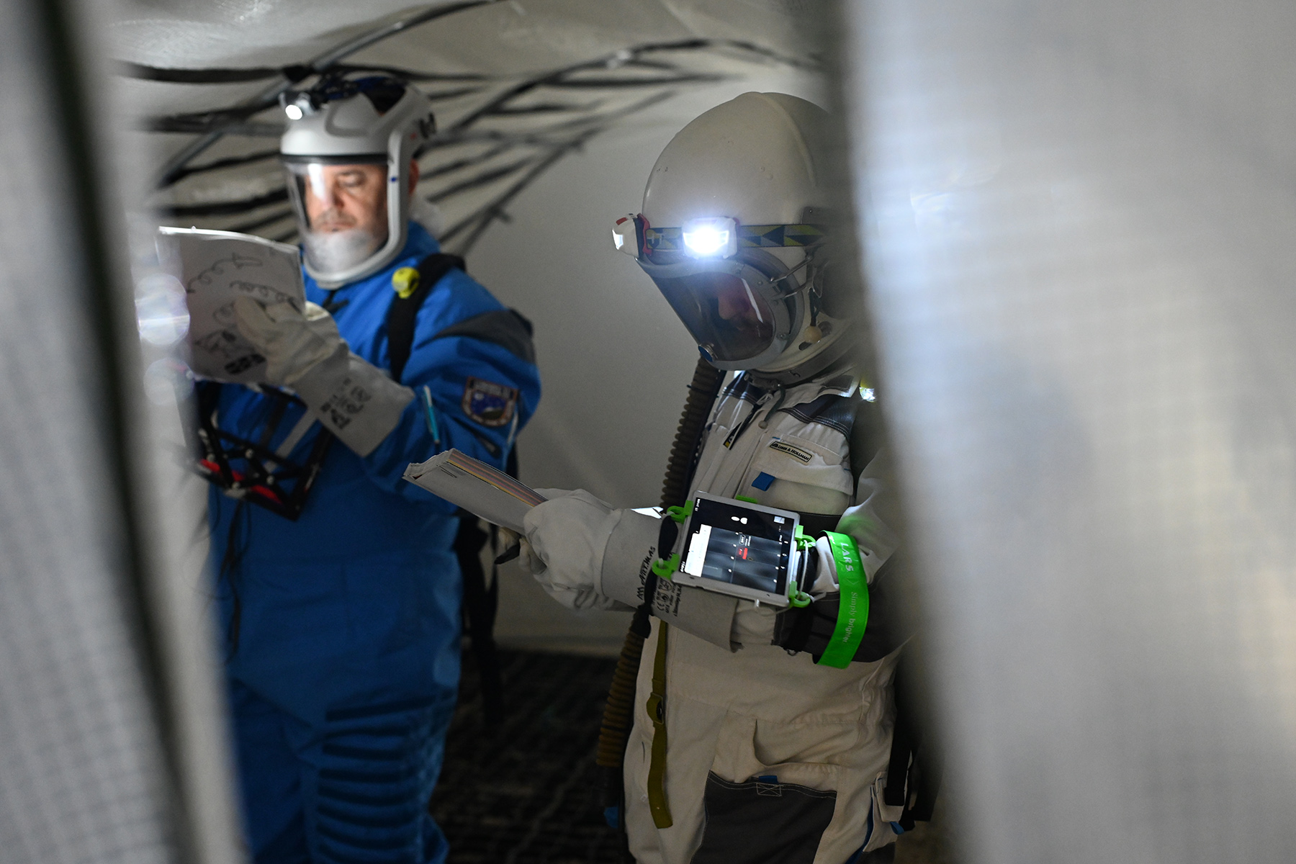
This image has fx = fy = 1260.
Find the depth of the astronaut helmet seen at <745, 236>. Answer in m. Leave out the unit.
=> 1.41
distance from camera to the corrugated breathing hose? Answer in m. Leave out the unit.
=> 1.49
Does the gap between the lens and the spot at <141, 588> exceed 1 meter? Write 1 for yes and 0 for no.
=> 0
